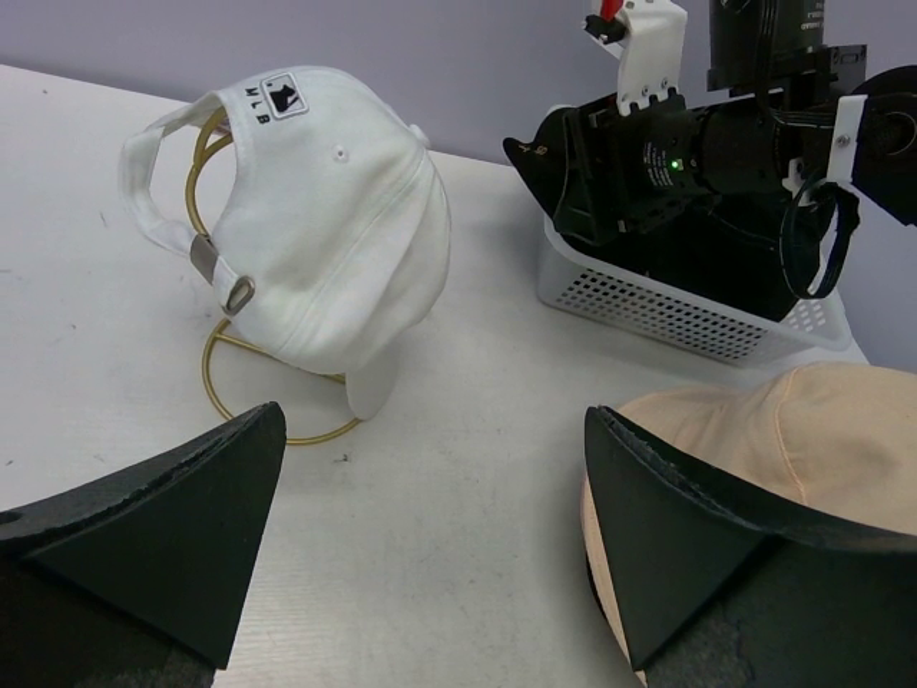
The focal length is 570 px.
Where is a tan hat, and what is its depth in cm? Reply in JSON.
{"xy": [823, 436], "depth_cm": 28.2}
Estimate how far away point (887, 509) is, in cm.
25.9
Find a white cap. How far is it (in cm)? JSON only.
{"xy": [335, 215], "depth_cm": 27.5}
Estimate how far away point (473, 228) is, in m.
0.64
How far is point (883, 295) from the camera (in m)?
0.80
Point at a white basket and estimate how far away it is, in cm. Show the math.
Location: (581, 285)
Edges: (539, 263), (846, 346)
Size in pixels = sqrt((846 - 539)^2 + (346 - 263)^2) = 318 px
Physical size: about 32.3 cm
Depth = focal length * physical size / size in pixels = 570 * 32.3 / 318 = 57.9 cm
